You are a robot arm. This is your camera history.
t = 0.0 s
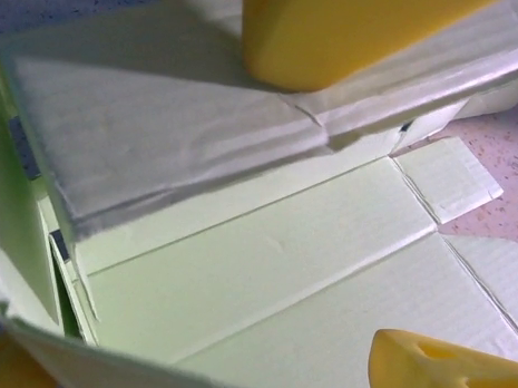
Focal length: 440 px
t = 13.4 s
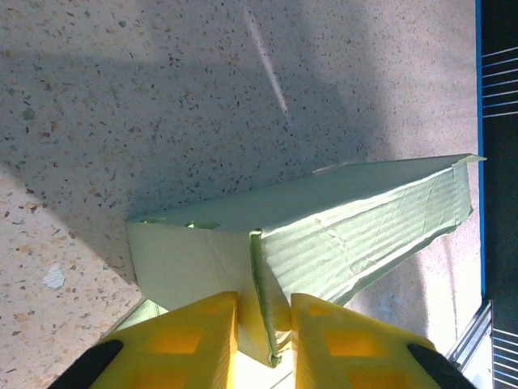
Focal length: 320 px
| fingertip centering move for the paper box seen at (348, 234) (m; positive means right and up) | +0.030, +0.010 |
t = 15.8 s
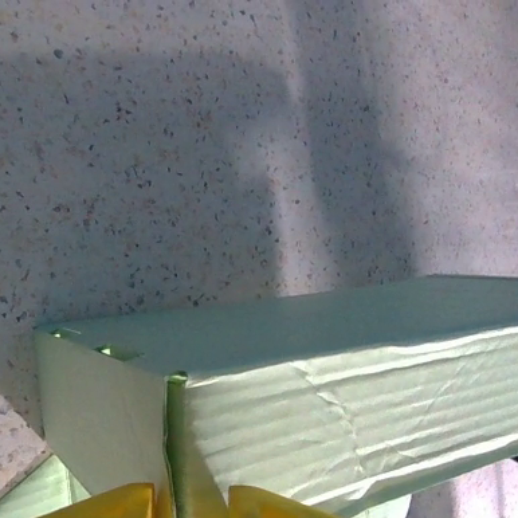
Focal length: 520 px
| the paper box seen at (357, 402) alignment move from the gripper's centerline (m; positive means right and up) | +0.038, +0.003 |
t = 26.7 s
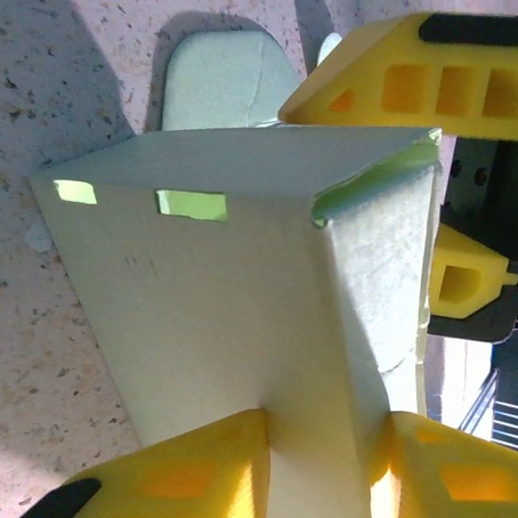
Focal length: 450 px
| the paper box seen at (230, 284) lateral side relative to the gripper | left |
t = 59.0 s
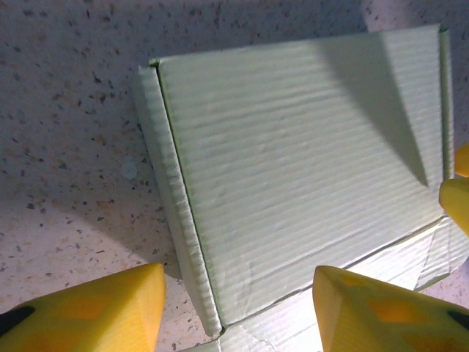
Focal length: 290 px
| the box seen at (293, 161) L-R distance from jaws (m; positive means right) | +0.021 |
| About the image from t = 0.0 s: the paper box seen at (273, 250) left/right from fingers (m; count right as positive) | +0.023 |
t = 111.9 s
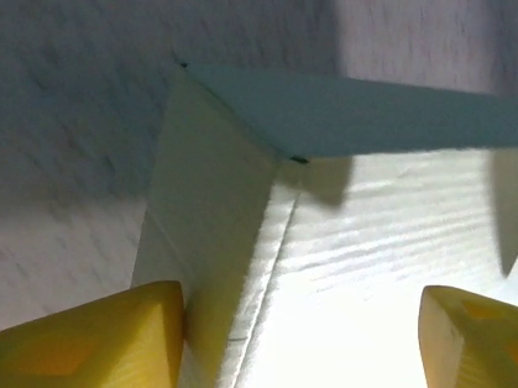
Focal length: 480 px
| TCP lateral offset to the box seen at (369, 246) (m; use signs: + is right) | +0.014 |
